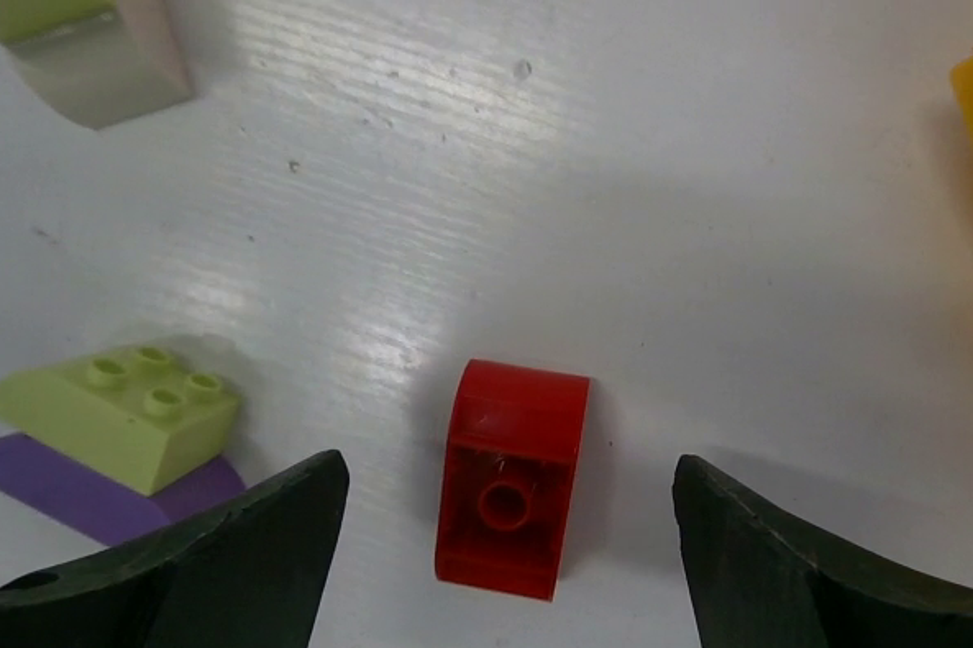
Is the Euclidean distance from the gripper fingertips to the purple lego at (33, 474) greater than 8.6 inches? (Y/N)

N.

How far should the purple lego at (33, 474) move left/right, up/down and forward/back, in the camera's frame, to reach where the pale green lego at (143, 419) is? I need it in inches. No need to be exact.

right by 1, up by 1 and back by 0

